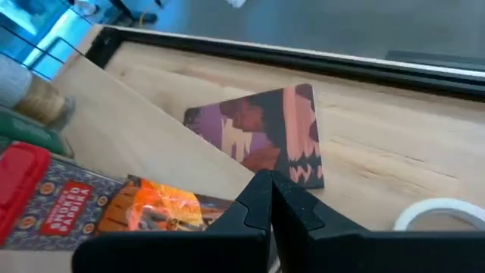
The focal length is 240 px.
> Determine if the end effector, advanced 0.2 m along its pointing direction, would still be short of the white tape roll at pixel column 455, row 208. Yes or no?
No.
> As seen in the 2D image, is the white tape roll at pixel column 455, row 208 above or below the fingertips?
In the 2D image, the white tape roll at pixel column 455, row 208 is below the fingertips.
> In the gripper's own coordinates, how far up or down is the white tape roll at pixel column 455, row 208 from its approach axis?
The TCP, moving up or down in the gripper's own frame to center on the white tape roll at pixel column 455, row 208, needs to go 96 mm down.
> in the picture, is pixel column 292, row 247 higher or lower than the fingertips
Pixel column 292, row 247 is lower in the picture.
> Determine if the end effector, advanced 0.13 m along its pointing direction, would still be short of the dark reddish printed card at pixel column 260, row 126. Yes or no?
Yes.
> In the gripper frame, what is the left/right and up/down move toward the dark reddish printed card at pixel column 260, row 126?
Move 9 mm to the right and 59 mm down.
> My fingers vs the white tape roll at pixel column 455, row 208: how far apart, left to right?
199 mm to the right, roughly.
